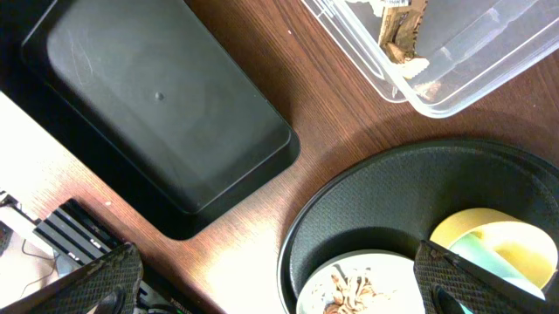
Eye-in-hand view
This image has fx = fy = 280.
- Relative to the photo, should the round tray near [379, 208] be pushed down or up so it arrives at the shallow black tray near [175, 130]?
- up
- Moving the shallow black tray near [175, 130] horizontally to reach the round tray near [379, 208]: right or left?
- right
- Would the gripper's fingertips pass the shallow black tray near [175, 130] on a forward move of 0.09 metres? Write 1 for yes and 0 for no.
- 0
